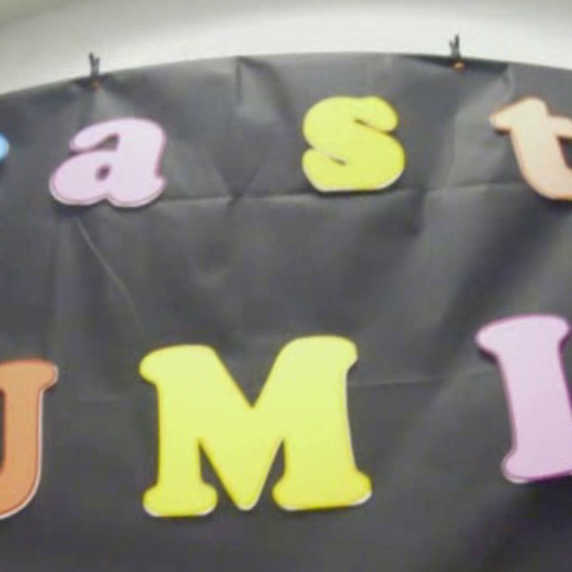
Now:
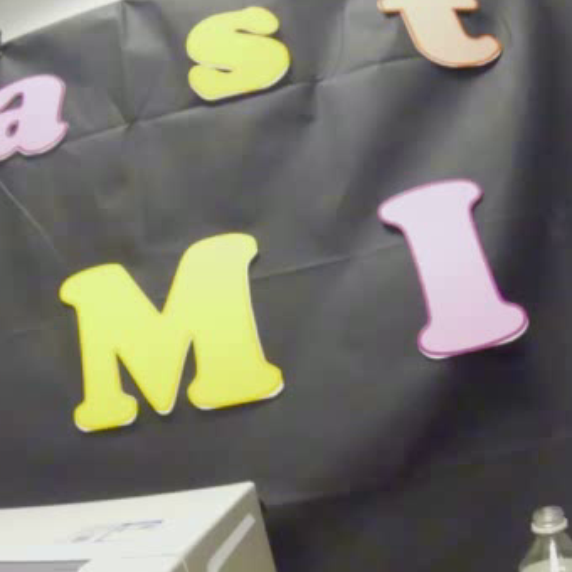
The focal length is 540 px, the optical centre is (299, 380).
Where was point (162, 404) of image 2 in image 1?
[244, 499]
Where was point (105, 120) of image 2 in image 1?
[207, 186]
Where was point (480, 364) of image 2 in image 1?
[550, 488]
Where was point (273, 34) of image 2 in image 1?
[390, 132]
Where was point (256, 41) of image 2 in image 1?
[373, 135]
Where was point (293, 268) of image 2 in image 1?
[390, 381]
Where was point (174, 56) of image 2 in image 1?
[288, 133]
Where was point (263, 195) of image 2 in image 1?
[366, 302]
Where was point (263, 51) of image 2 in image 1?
[379, 148]
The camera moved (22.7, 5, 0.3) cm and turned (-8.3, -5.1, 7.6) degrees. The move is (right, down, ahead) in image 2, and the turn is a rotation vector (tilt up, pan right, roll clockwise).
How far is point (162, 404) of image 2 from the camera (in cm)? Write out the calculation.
Same point in image 1: (244, 499)
Lens distortion: too large to triangulate
Estimated depth ≈ 85.8 cm
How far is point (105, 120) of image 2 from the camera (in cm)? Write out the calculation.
Same point in image 1: (207, 186)
Lens distortion: too large to triangulate
Estimated depth ≈ 88.0 cm
